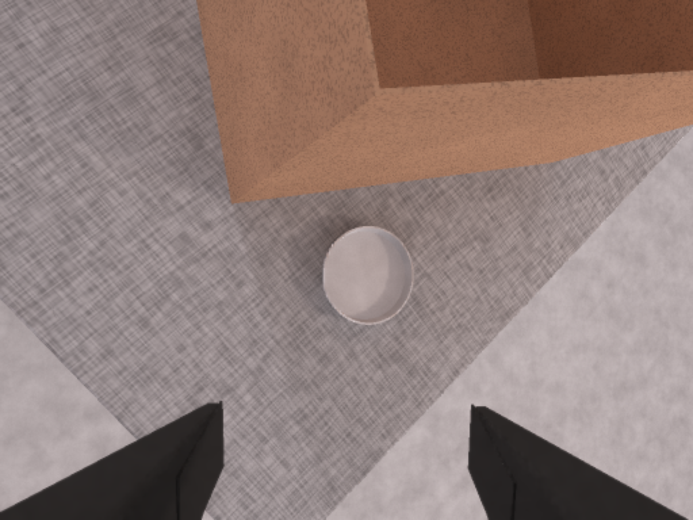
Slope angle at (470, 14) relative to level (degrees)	0
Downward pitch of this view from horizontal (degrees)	69
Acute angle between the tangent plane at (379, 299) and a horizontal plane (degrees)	0
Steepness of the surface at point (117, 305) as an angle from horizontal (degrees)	0
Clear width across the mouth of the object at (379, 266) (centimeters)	6.3
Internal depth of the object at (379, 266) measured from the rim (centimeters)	0.8
